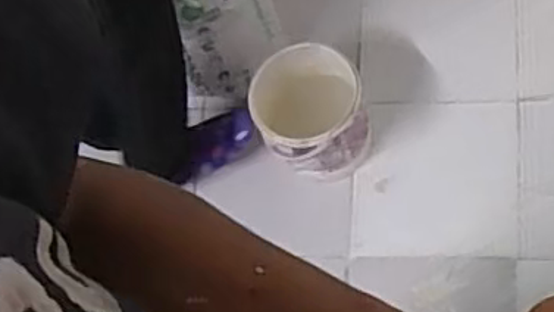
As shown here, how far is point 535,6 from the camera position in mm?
1515

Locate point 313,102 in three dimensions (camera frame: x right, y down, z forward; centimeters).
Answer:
(6.3, -9.0, 138.8)

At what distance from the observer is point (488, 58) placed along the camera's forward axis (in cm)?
149.8

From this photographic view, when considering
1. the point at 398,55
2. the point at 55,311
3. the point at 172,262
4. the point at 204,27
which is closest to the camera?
the point at 55,311

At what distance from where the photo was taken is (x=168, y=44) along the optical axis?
49.12 inches

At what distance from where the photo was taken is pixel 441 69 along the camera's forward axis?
148.8cm

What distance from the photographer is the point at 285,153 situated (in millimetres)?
1341

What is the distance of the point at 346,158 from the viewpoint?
1394 millimetres

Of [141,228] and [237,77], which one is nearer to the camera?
[141,228]

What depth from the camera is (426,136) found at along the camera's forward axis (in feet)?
4.793

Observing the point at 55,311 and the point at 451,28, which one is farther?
the point at 451,28

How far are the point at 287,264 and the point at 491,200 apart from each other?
3.427ft

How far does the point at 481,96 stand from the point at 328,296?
1157mm

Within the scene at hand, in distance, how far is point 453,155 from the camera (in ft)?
4.712

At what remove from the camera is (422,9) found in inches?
61.41

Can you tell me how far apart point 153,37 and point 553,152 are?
0.693 m

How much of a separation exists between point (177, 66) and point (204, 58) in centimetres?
15.4

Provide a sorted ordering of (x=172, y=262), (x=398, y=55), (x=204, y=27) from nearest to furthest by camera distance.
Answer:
(x=172, y=262) < (x=204, y=27) < (x=398, y=55)

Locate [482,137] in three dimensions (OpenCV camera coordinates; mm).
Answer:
(368, -34, 1438)

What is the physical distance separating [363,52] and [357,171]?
233 mm

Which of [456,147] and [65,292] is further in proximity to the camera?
[456,147]

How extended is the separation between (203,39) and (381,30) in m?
0.339

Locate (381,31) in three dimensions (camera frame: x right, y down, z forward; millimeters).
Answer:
(194, -230, 1525)
